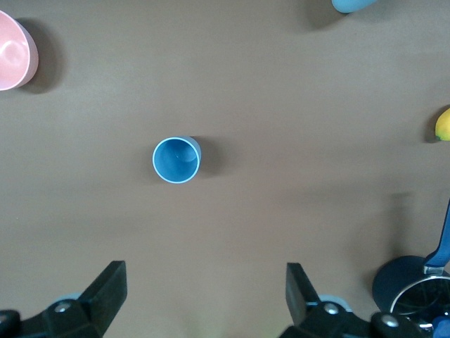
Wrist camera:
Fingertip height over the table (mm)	402
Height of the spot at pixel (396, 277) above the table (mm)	50
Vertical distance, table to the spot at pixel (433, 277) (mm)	84
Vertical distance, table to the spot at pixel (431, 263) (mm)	74
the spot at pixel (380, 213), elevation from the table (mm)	0
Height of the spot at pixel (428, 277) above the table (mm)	84
